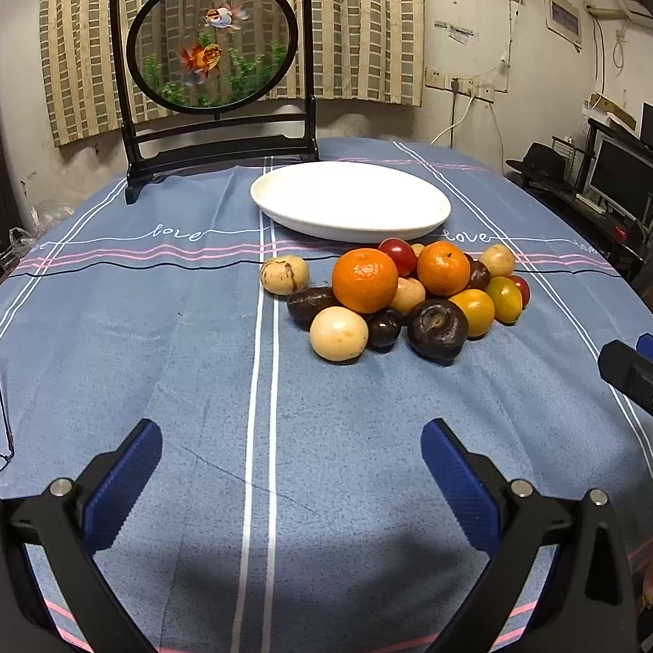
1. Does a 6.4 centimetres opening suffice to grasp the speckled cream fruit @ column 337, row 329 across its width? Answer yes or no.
yes
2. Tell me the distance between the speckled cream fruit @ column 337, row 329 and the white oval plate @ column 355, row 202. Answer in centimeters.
27.1 centimetres
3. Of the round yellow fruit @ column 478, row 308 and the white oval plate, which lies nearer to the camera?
the round yellow fruit
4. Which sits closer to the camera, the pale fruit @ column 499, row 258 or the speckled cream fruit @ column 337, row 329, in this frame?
the speckled cream fruit
